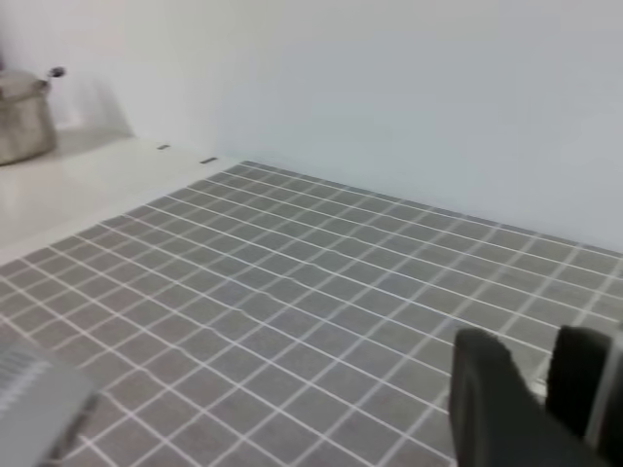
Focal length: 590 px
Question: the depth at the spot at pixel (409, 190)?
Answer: Around 80.8 cm.

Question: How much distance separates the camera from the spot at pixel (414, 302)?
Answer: Around 59.3 cm.

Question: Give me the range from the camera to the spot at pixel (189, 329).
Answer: Around 57.9 cm.

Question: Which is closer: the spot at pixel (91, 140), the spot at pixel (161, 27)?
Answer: The spot at pixel (161, 27).

